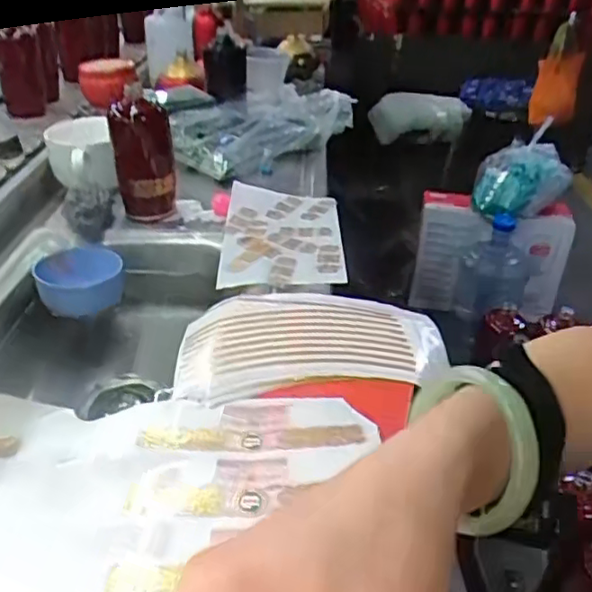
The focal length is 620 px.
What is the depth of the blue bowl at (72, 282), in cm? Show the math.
Edges: (32, 276), (124, 276)
Physical span: about 12.0 cm
Apparent span = 124 - 32 = 92 px
Distance from the camera = focal length * physical span / apparent span = 620 * 12.0 / 92 = 80.9 cm
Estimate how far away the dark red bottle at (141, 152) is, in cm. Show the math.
Edges: (132, 82), (155, 221)
Physical span: about 20.1 cm
Apparent span = sqrt((155 - 132)^2 + (221 - 82)^2) = 141 px
Distance from the camera = focal length * physical span / apparent span = 620 * 20.1 / 141 = 88.4 cm
